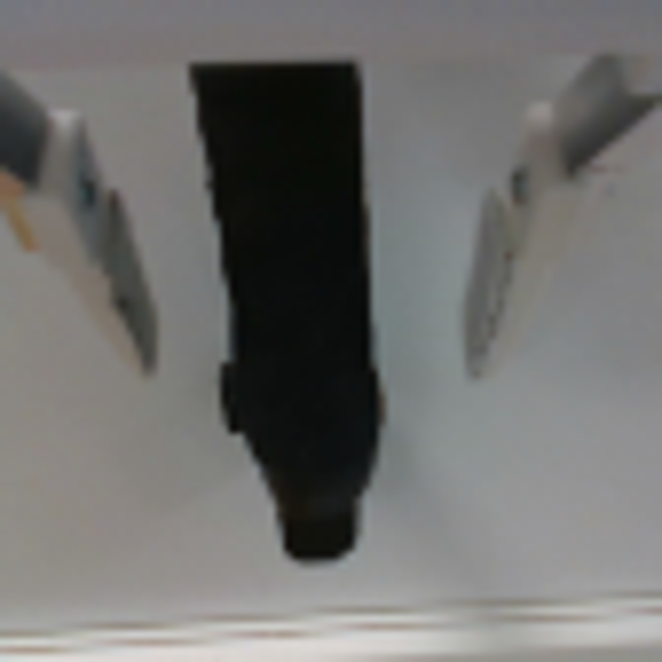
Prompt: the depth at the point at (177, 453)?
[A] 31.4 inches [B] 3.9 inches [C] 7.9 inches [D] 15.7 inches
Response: D

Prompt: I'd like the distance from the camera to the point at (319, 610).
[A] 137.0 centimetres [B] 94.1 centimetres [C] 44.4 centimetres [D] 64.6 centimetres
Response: C

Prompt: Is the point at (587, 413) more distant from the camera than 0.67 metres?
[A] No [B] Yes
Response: A

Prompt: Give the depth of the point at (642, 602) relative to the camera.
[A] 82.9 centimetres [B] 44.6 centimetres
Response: B

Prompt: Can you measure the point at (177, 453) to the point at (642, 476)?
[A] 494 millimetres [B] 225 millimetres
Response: B

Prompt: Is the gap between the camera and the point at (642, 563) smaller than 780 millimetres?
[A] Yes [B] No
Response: A

